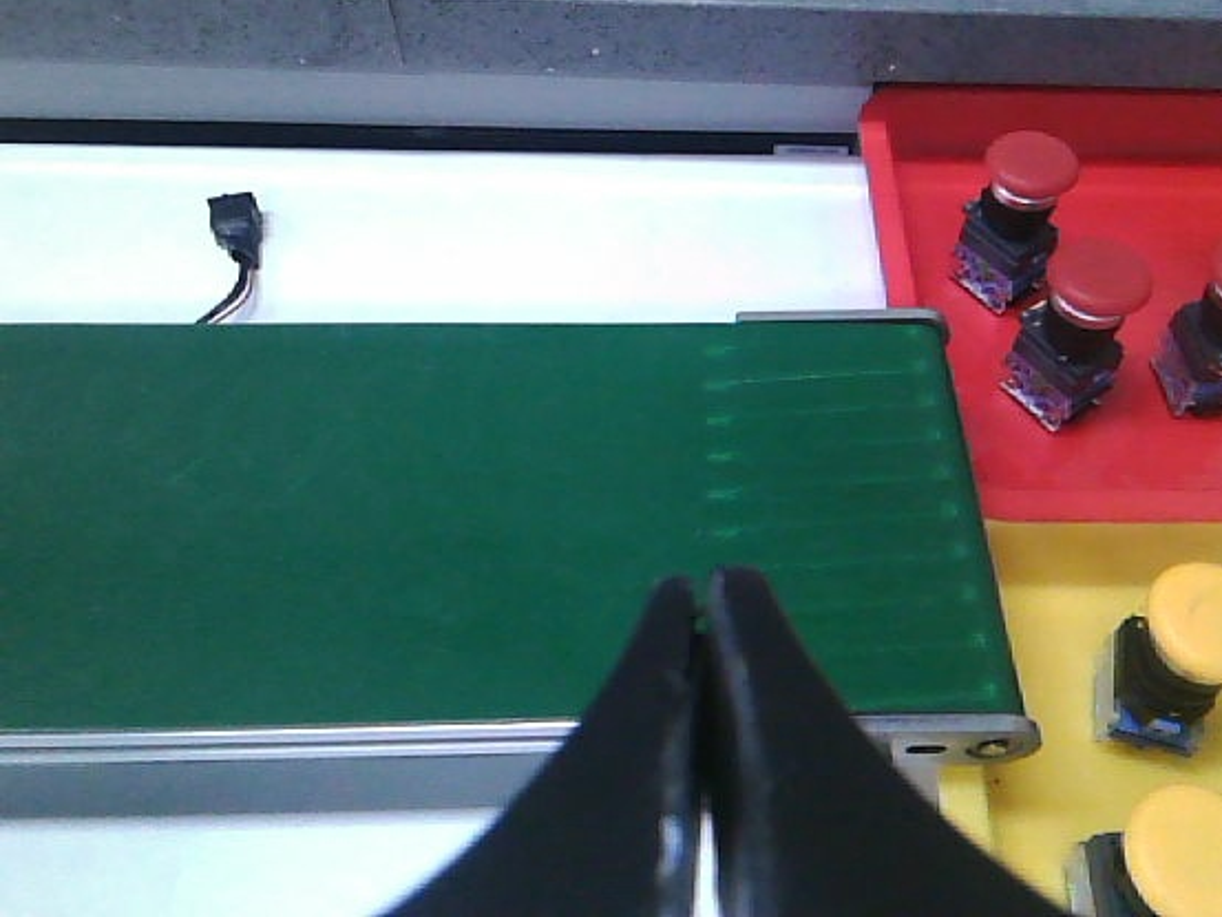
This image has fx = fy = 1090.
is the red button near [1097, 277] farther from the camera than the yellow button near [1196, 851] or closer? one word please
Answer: farther
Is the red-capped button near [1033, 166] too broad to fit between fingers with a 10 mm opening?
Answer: yep
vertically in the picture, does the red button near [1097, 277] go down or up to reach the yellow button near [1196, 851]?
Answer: down
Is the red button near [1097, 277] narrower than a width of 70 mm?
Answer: yep
